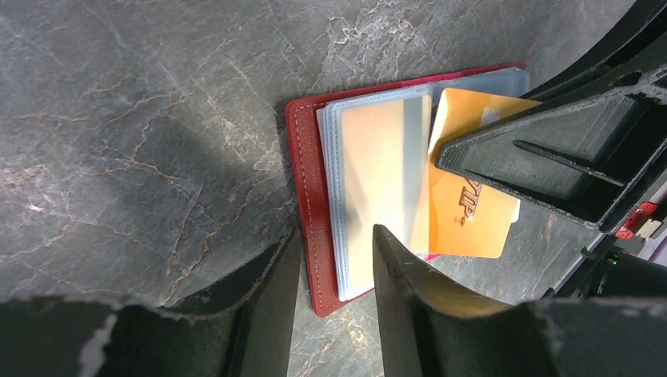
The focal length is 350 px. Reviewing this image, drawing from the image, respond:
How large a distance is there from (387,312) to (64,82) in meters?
0.114

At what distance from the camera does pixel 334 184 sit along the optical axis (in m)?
0.146

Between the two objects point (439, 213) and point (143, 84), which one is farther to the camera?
point (439, 213)

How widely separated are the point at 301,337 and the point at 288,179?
0.268ft

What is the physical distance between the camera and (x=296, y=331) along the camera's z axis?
0.550 ft

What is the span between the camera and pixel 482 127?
0.160 m

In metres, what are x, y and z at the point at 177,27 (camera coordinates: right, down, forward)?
(-0.050, -0.052, 0.111)

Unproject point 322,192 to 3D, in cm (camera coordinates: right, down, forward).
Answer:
(-0.5, 0.2, 14.8)

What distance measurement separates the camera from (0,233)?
101mm

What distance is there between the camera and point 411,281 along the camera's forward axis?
3.37 inches

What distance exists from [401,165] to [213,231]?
88mm

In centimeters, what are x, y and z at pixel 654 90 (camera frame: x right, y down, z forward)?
(12.3, -3.8, 13.0)

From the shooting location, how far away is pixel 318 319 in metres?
0.173

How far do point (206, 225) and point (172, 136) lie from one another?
3.5 cm

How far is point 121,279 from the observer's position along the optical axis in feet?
0.397

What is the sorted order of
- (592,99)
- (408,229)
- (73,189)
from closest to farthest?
(73,189), (592,99), (408,229)

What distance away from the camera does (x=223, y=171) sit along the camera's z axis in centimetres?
13.0

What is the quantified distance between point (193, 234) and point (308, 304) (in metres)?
0.068

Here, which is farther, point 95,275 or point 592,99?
point 592,99

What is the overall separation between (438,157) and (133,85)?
12.8cm

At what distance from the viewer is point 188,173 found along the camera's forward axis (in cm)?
12.4

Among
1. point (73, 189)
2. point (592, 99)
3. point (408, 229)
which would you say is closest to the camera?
point (73, 189)
